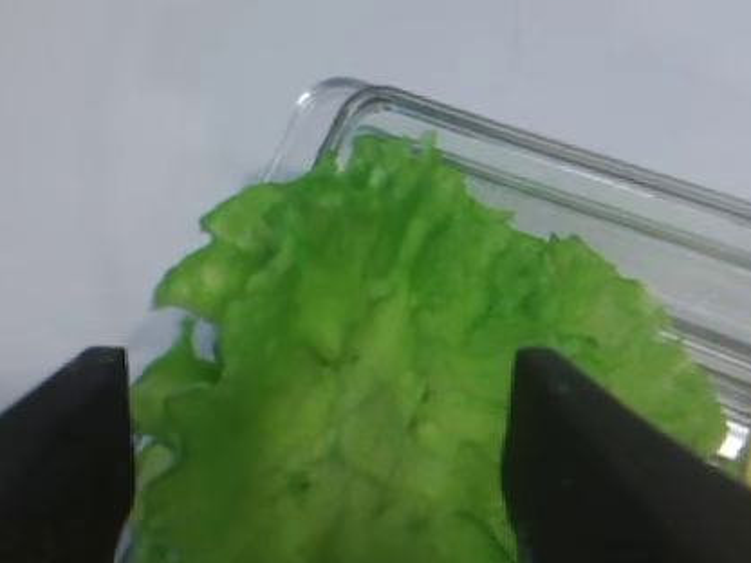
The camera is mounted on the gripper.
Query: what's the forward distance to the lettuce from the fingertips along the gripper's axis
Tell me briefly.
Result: Still 0.032 metres.
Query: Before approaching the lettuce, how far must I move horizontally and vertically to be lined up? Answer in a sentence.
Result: Shift it 0.002 metres to the right and 0.052 metres down.
